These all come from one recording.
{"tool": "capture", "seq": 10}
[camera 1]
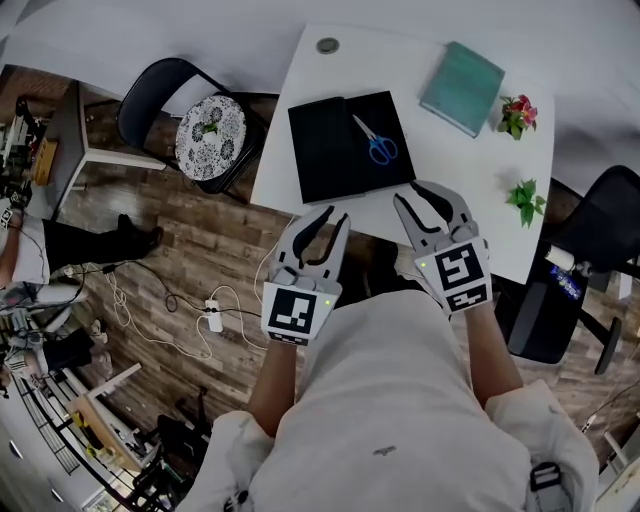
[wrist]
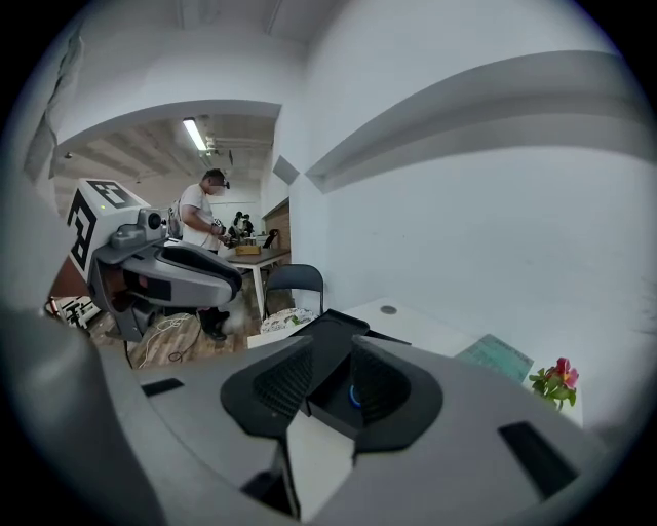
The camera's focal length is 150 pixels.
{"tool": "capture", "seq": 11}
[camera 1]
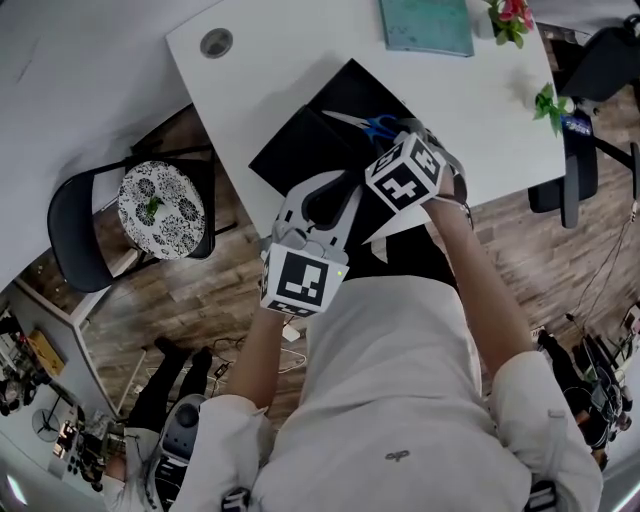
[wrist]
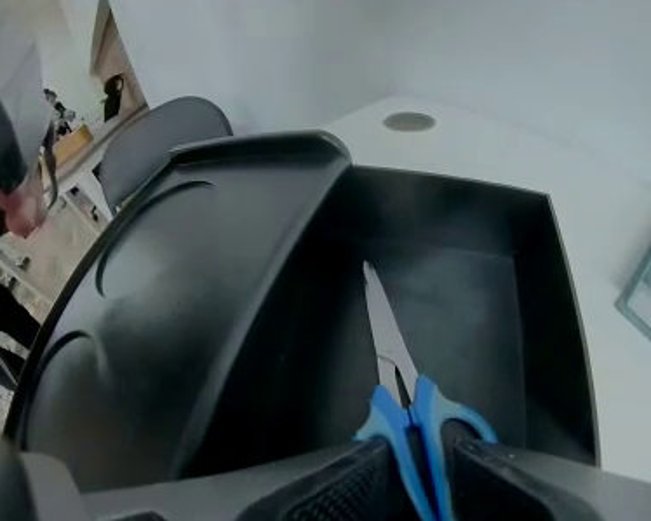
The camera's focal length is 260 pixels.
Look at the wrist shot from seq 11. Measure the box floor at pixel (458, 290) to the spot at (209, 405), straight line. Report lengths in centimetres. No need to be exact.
13 centimeters.

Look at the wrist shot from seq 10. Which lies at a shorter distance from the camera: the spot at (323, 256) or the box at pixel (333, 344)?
The box at pixel (333, 344).

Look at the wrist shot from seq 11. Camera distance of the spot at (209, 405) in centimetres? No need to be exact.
7 centimeters.

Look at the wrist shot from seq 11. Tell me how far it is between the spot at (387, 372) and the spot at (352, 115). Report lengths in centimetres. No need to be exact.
36 centimeters.

